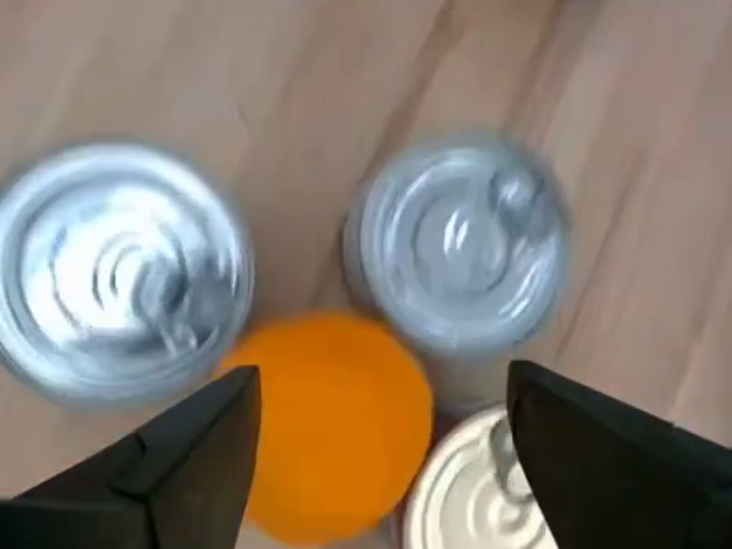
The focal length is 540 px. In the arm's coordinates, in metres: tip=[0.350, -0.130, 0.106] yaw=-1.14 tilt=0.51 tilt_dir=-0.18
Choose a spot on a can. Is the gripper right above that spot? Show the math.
Can: pixel (113, 265)
Spot straight below the gripper: (316, 362)
Error right in the picture ~ -0.058 m
Error up in the picture ~ 0.030 m
Picture right, in the arm's axes = (cos(yaw), sin(yaw)) = (cos(-1.14), sin(-1.14)) = (0.418, -0.909)
Picture up, in the arm's axes = (-sin(yaw), cos(yaw)) = (0.909, 0.418)
Move = error right * picture right + error up * picture up = -0.058 * (0.418, -0.909) + 0.030 * (0.909, 0.418) = (0.003, 0.065) m
New position = tip + move = (0.350, -0.130) + (0.003, 0.065) = (0.353, -0.065) m
Distance to move = sqrt(0.003**2 + 0.065**2) = 0.065 m
Lined up (within 0.02 m)? 0.065 >= 0.02, so no
